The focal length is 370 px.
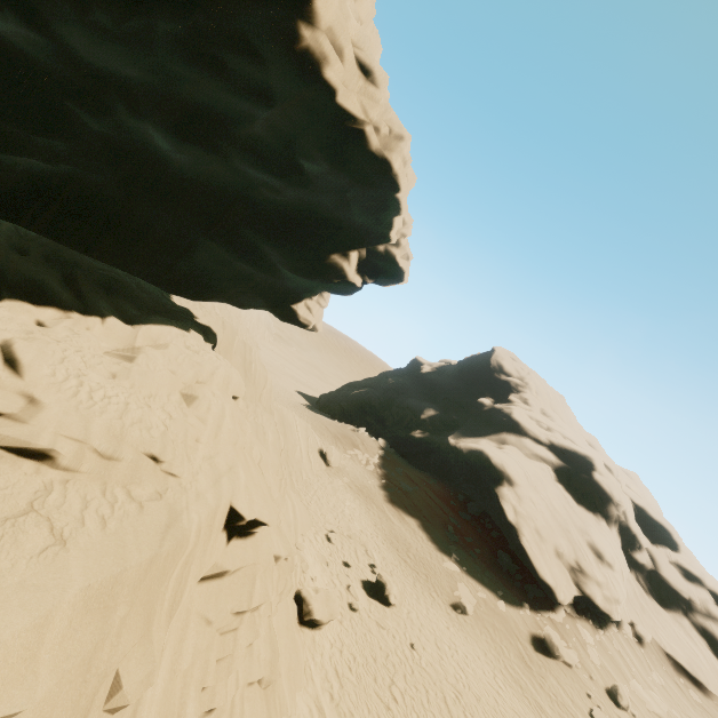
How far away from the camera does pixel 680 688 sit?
25158 millimetres

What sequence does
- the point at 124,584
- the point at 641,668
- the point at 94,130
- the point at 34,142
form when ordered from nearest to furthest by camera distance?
the point at 124,584
the point at 34,142
the point at 94,130
the point at 641,668

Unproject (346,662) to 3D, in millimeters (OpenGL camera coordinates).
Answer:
(-415, -10670, -12797)

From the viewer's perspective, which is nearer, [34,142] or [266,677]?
[34,142]

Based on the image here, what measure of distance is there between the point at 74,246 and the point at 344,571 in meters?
17.2

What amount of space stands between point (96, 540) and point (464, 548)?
27.3 m

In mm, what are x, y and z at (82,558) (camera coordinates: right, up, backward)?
(-3320, -2405, -4373)

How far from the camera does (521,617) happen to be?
72.8 ft

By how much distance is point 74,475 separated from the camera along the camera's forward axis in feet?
18.5

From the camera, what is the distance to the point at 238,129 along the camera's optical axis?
821 centimetres

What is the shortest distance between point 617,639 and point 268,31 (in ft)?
121

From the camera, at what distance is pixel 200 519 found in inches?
255

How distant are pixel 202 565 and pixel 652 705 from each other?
29960mm

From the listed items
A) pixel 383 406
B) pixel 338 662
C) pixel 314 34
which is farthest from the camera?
pixel 383 406

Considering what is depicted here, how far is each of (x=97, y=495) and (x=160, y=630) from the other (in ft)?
7.24

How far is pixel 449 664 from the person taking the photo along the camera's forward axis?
632 inches

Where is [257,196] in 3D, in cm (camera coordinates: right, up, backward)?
(-284, 457, -1030)

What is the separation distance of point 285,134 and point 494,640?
24937mm

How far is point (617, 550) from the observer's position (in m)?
29.5

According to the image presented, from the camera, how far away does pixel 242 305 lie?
1650 centimetres

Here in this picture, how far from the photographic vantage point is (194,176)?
9.85 m

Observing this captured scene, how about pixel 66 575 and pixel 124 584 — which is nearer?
pixel 66 575

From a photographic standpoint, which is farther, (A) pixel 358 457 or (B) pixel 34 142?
(A) pixel 358 457
